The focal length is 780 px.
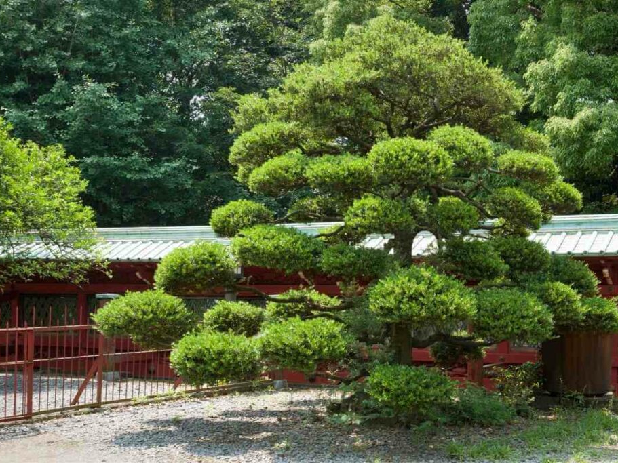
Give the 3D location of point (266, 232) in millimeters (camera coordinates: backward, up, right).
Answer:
(-8382, -7, -454)

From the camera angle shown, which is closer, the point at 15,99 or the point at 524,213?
the point at 524,213

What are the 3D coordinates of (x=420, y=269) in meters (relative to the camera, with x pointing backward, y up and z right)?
(-7.77, -0.38, 1.12)

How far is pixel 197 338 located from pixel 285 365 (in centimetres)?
99

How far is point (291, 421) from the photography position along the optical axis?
957 centimetres

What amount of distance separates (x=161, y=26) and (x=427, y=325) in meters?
21.0

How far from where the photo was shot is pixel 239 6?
1100 inches

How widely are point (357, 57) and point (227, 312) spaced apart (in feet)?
11.2

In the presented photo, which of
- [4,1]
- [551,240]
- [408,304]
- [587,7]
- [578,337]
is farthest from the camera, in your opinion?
[4,1]

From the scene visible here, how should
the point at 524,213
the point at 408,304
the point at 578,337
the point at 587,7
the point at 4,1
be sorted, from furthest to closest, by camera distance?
the point at 4,1 > the point at 587,7 > the point at 578,337 > the point at 524,213 > the point at 408,304

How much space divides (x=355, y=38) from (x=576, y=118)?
798 centimetres

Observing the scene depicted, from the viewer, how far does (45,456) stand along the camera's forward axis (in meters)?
7.85

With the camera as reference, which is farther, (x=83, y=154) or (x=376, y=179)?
(x=83, y=154)

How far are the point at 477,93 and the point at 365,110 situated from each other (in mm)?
1341

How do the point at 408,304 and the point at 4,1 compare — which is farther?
the point at 4,1

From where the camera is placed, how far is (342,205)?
8.98m

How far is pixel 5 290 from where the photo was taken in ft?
54.2

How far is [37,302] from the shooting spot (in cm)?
1651

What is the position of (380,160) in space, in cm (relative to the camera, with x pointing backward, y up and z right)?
(-804, 73, 75)

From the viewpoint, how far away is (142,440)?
8.60 metres

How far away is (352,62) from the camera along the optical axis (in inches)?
353

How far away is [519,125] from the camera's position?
9845mm

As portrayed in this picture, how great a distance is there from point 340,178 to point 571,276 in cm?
319
